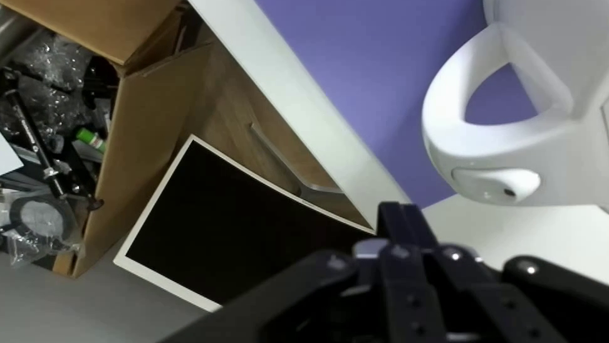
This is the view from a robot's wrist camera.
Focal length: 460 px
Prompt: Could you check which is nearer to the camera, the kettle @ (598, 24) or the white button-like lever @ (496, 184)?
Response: The kettle sits closer.

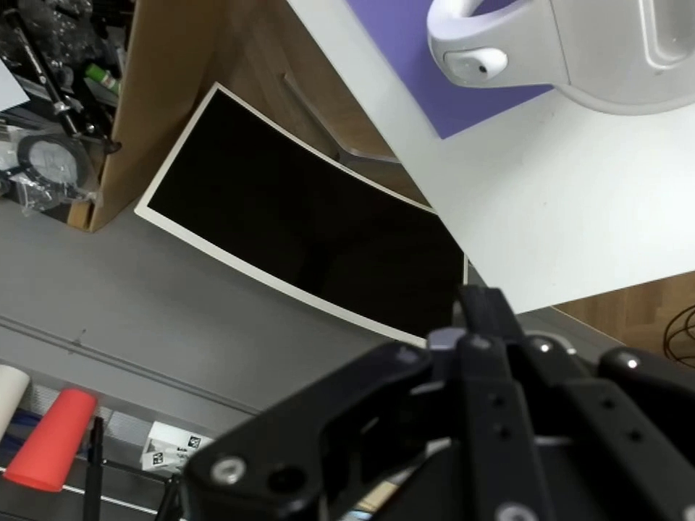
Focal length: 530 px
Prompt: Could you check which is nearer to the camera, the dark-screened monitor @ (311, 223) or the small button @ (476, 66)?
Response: The small button sits closer.

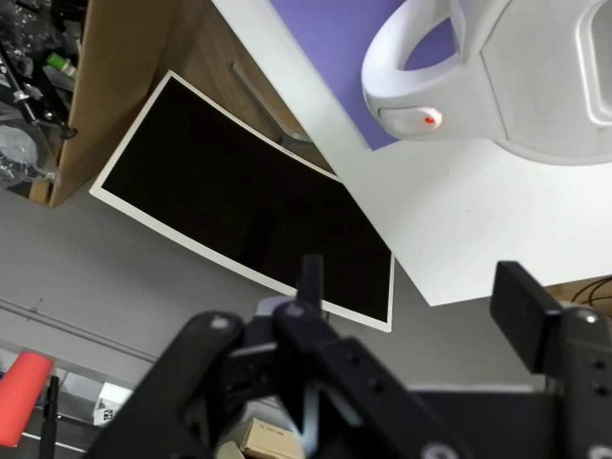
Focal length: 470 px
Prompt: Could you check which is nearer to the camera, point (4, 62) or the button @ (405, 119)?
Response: The button @ (405, 119) sits closer.

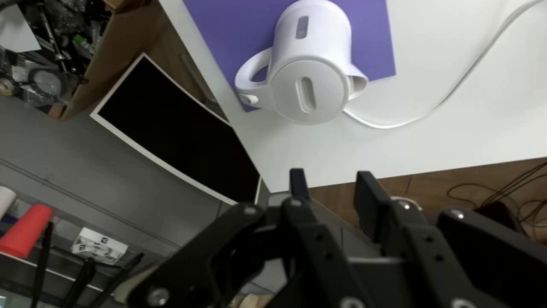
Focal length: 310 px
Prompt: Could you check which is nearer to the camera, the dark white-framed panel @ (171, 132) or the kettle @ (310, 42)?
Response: The kettle sits closer.

